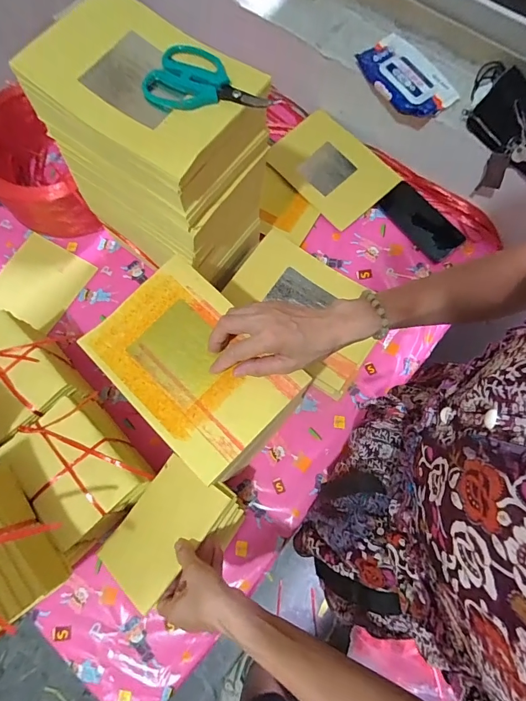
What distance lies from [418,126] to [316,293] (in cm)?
34.8

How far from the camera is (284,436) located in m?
0.633

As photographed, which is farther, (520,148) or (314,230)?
(314,230)

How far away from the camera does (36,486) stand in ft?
1.611

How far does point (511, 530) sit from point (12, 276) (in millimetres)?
845

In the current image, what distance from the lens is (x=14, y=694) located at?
44.81 inches

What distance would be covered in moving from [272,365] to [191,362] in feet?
0.319

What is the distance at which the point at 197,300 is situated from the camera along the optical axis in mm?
465

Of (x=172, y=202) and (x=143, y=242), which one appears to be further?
(x=143, y=242)

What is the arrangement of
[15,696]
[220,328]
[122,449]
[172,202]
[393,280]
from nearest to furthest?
[220,328] < [172,202] < [122,449] < [393,280] < [15,696]

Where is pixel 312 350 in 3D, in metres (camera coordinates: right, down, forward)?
(0.051, 0.000, 0.397)

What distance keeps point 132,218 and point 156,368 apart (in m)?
0.245

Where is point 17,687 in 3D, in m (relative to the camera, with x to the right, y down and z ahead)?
(-0.731, 1.003, 1.144)

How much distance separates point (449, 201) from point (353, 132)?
234mm

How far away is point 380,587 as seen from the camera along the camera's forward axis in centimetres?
39.6

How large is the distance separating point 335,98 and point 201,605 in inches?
33.04

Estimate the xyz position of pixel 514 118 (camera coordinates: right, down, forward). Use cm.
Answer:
(37.5, -34.7, 57.3)

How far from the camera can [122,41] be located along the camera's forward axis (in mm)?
431

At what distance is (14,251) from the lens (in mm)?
743

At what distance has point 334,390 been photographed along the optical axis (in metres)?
0.557

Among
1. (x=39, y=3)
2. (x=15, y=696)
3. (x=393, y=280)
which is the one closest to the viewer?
(x=393, y=280)

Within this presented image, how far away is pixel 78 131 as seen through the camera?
44.4cm

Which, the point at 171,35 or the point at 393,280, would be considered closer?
the point at 171,35
